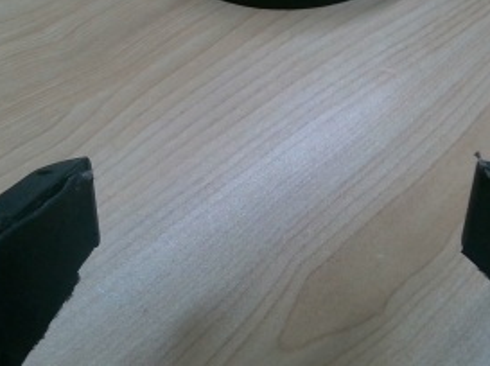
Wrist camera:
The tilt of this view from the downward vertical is 28 degrees.
